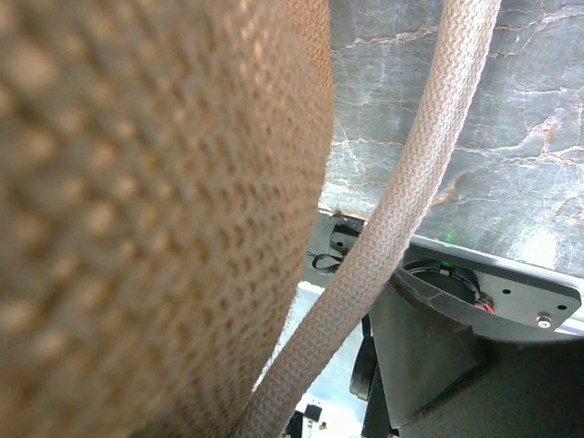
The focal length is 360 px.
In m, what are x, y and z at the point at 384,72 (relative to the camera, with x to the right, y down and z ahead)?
(0.056, -0.090, 0.215)

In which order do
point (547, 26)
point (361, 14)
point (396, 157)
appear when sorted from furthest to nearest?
point (396, 157)
point (361, 14)
point (547, 26)

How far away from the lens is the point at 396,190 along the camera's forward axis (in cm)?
10.3

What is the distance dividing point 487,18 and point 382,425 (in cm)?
20.9

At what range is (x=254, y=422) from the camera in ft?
0.312

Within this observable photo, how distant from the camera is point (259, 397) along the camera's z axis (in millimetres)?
97

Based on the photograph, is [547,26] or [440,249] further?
[440,249]

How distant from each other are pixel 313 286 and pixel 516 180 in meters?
0.231

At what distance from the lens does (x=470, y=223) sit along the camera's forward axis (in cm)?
26.7

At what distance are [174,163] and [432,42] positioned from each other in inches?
7.48

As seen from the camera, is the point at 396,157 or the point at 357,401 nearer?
the point at 396,157

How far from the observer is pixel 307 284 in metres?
0.397

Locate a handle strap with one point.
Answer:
(401, 182)

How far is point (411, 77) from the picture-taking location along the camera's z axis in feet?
0.694

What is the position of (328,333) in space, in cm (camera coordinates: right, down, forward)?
(1.0, 3.2, 10.1)

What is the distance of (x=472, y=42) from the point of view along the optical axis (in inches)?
3.82

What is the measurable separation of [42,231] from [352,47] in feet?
0.692

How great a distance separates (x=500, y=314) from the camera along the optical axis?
0.303 m
